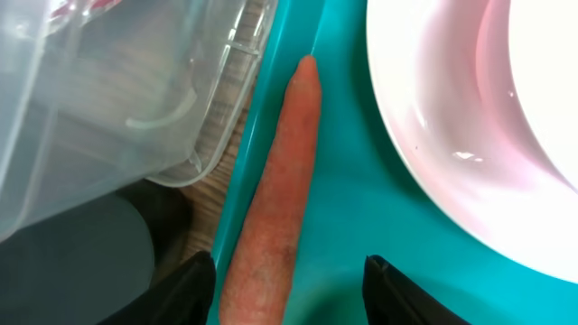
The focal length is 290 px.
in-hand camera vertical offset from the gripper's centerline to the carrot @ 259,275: 0.019 metres down
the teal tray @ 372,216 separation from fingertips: 0.054 metres
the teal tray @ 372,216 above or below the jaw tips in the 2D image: Above
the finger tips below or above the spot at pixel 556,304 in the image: Above
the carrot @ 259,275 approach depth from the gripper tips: 0.014 metres
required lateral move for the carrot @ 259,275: Left
